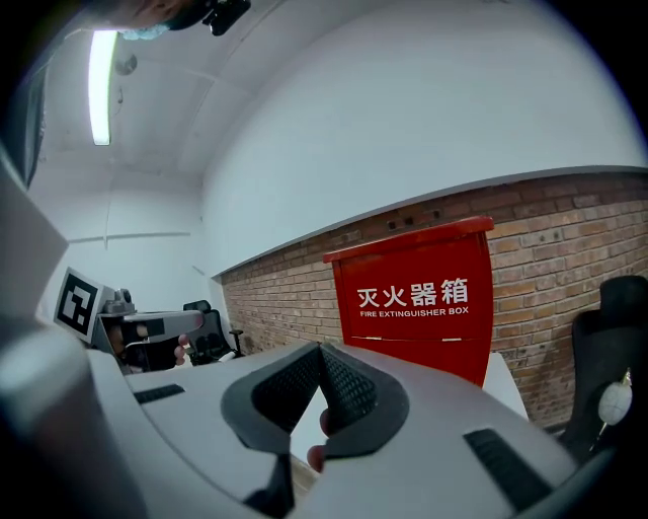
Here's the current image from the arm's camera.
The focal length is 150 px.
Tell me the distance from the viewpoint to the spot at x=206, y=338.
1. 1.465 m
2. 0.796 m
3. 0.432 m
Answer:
1. 1.465 m
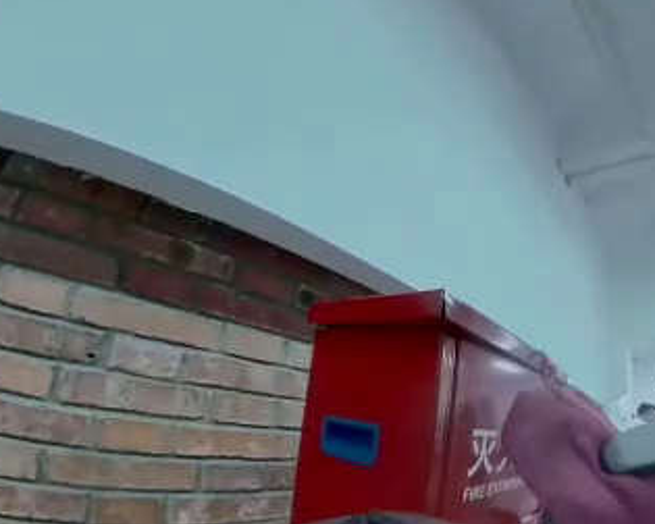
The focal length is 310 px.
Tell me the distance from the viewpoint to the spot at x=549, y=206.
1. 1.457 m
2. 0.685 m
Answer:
1. 1.457 m
